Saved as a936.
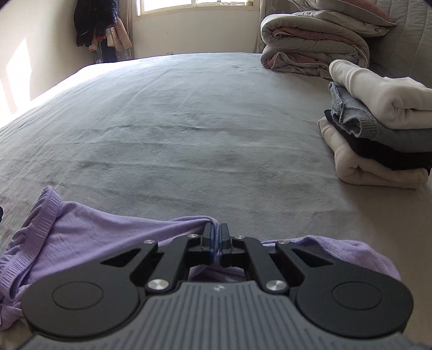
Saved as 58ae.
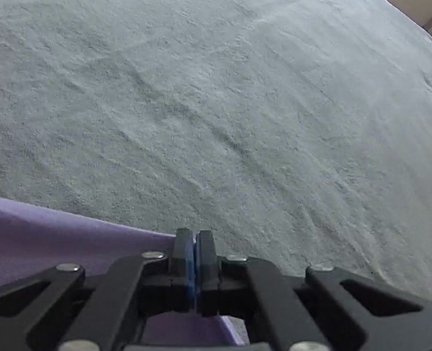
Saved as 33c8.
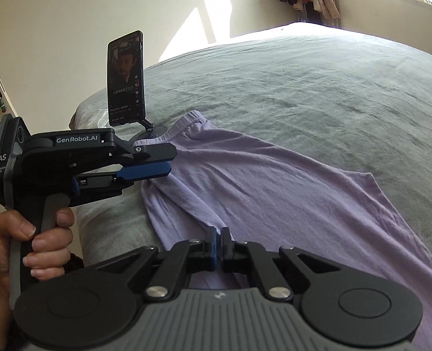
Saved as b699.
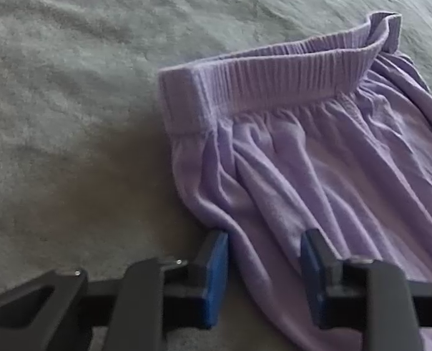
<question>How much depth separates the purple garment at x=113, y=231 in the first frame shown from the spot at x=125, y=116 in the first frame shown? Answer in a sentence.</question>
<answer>With the purple garment at x=113, y=231 in the first frame shown set to zero depth, the spot at x=125, y=116 in the first frame shown sits at 0.257 m.</answer>
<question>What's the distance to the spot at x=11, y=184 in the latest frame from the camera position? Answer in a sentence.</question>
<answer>The depth of the spot at x=11, y=184 in the latest frame is 0.142 m.</answer>
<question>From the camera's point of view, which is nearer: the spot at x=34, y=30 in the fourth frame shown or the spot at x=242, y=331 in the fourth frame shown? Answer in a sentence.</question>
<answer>From the camera's viewpoint, the closer of the spot at x=34, y=30 in the fourth frame shown and the spot at x=242, y=331 in the fourth frame shown is the spot at x=242, y=331 in the fourth frame shown.</answer>
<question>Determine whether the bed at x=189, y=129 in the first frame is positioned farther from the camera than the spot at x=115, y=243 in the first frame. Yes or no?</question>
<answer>yes</answer>
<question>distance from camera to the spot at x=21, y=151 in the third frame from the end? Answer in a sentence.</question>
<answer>Relative to the camera, the spot at x=21, y=151 in the third frame from the end sits at a depth of 0.202 m.</answer>
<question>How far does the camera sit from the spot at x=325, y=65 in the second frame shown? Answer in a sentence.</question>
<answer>The estimated depth of the spot at x=325, y=65 in the second frame shown from the camera is 0.471 m.</answer>
